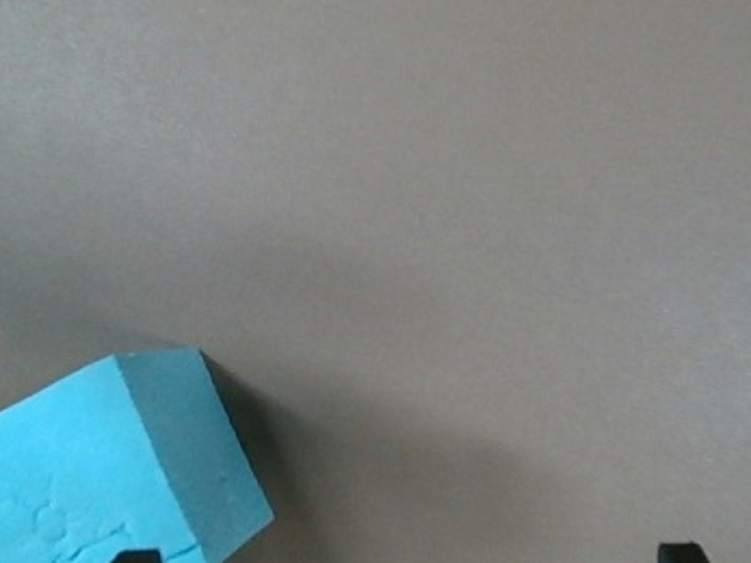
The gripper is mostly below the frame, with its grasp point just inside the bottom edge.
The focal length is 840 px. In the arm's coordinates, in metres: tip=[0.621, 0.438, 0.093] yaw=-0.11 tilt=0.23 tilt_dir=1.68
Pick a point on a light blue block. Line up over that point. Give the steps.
Light blue block: at (124, 455)
Spot straight below the gripper: (446, 477)
Offset right in the image: about -0.075 m
Offset up in the image: about 0.015 m
Image right, in the arm's axes = (cos(yaw), sin(yaw)) = (cos(-0.11), sin(-0.11)) = (0.994, -0.110)
Image up, in the arm's axes = (-sin(yaw), cos(yaw)) = (0.110, 0.994)
Move = offset right * image right + offset up * image up = -0.075 * (0.994, -0.110) + 0.015 * (0.110, 0.994) = (-0.073, 0.023) m
Goal = tip + move = (0.621, 0.438) + (-0.073, 0.023) = (0.548, 0.461) m
Distance to move = sqrt((-0.073)^2 + 0.023^2) = 0.077 m
Lined up before the move (within 0.02 m)? 0.077 >= 0.02, so no
